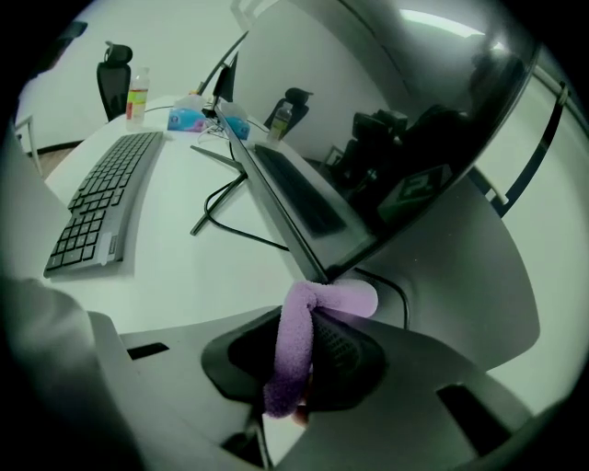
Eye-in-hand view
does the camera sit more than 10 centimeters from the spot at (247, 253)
yes

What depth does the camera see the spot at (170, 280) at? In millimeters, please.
around 140 millimeters

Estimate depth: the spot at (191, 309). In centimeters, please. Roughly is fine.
around 14 centimeters

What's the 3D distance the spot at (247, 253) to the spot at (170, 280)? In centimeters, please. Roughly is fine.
around 12 centimeters

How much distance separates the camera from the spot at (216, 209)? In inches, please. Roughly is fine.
around 9 inches

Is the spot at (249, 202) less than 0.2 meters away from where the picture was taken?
no

